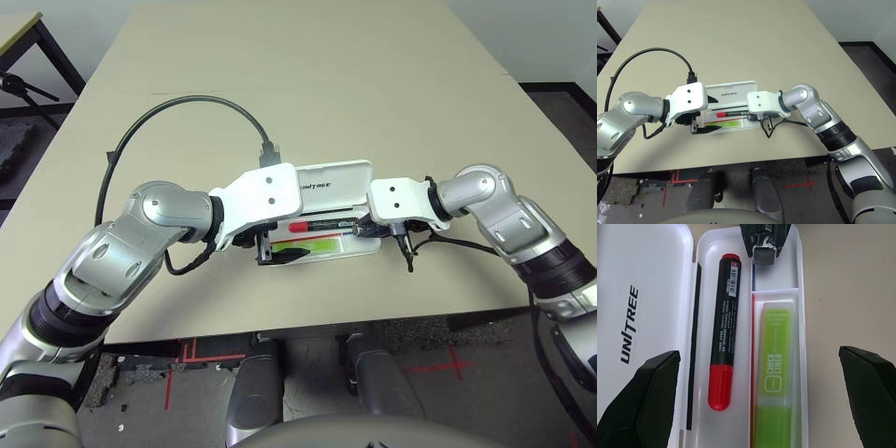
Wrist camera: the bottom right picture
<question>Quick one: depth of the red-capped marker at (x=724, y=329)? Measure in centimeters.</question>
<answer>Depth: 21.5 cm.</answer>
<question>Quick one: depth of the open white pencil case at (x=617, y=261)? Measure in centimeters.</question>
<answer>Depth: 18.6 cm.</answer>
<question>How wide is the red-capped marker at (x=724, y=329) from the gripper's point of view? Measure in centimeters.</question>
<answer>Looks like 1.6 cm.</answer>
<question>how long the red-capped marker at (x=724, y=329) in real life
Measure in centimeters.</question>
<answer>Around 12.6 cm long.</answer>
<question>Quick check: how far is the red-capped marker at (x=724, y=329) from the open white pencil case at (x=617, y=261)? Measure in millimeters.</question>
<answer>I get 87 mm.</answer>
